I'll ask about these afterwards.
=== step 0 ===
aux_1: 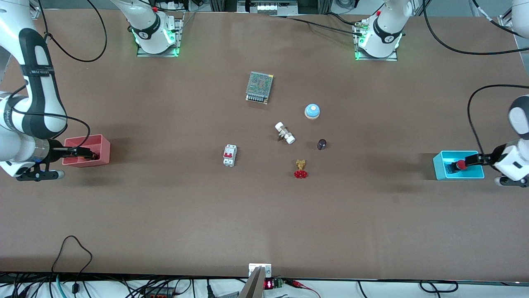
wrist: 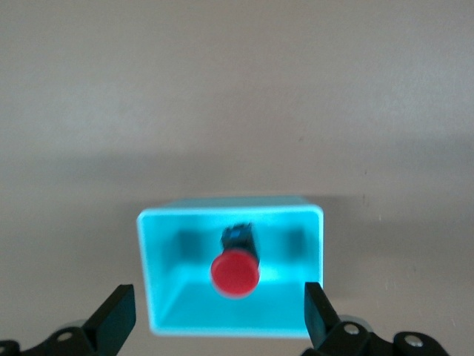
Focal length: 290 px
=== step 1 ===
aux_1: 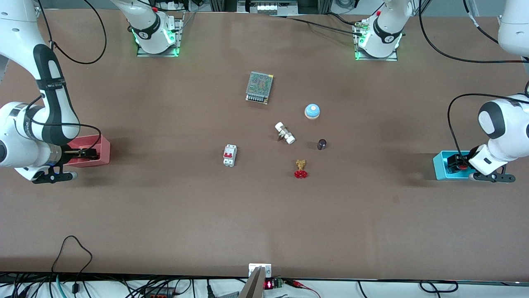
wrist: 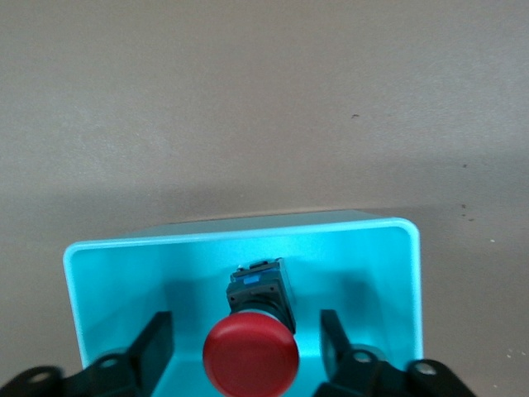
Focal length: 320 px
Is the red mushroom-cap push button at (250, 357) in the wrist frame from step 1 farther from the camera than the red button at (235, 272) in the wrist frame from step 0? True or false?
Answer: False
